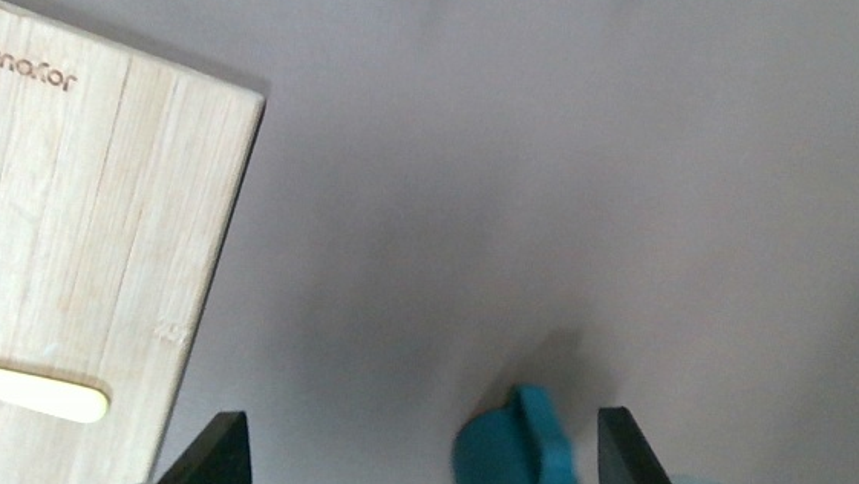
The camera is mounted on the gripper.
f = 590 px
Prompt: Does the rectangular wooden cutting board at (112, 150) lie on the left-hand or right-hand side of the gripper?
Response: Left

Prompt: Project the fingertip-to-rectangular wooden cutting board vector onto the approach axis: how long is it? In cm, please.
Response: Roughly 14.0 centimeters

